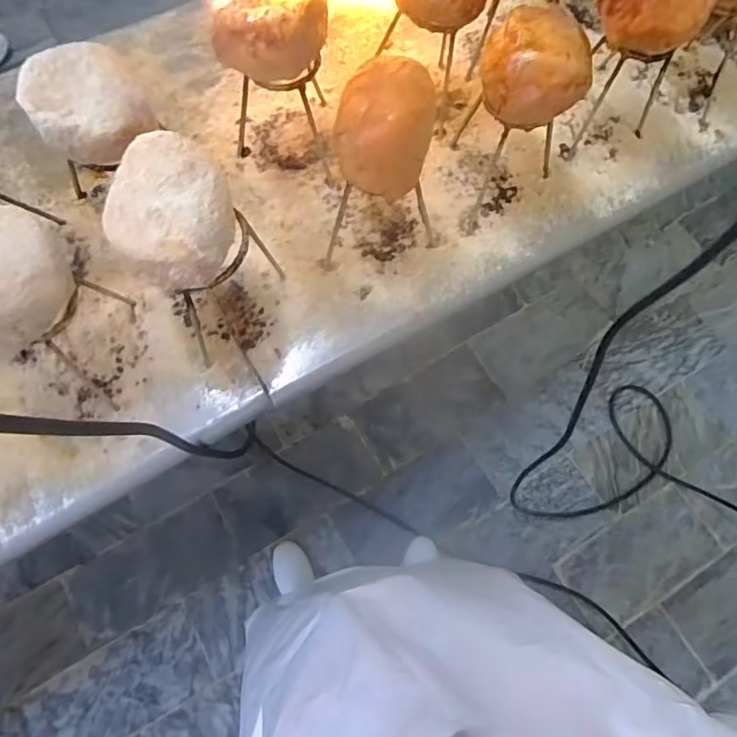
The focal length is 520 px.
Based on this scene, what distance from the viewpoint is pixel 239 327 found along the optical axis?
70.0cm

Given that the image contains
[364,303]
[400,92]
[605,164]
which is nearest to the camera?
[400,92]

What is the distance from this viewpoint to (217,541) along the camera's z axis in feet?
4.475

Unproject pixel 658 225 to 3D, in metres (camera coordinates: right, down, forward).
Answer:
(0.926, -0.458, 1.663)

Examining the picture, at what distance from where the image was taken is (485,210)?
30.09 inches

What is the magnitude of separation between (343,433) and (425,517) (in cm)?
32.0

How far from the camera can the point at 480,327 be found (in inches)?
60.91

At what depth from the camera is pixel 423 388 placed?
1.481 m

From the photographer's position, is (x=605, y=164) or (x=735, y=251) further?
(x=735, y=251)

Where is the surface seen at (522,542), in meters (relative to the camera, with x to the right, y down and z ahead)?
(0.398, 0.449, 1.345)

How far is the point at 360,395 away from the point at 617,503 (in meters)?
0.764

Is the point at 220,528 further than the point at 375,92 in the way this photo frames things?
Yes

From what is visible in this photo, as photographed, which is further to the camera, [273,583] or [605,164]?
[273,583]

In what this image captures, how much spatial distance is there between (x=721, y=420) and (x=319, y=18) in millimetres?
1523

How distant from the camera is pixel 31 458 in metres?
0.650

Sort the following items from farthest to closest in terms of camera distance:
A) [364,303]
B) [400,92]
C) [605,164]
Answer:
[605,164] > [364,303] > [400,92]

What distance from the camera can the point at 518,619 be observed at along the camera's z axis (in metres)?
0.338

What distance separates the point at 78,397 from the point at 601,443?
132.7 cm

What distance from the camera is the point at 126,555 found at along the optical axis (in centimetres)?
137.0

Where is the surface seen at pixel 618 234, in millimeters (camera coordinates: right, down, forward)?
(808, -433, 1684)

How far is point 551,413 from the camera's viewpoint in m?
1.562

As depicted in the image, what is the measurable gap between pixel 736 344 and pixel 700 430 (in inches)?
12.22

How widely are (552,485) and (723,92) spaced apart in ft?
3.113
